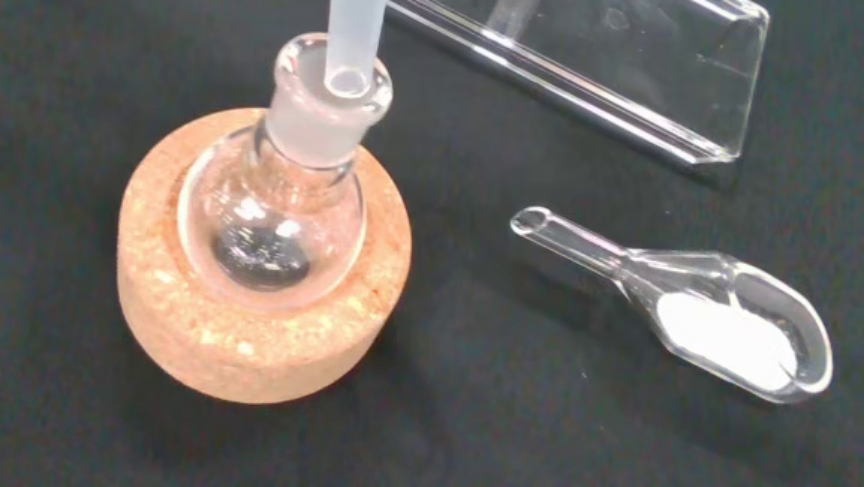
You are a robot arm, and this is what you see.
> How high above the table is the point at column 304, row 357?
3 cm
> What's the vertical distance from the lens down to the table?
24 cm
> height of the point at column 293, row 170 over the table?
7 cm
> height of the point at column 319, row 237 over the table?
4 cm
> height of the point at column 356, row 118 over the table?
9 cm
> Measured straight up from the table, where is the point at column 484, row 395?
0 cm
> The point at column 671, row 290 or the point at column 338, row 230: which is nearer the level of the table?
The point at column 671, row 290
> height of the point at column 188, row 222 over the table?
3 cm
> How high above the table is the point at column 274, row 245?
4 cm
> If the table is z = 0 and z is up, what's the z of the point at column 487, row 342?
0 cm
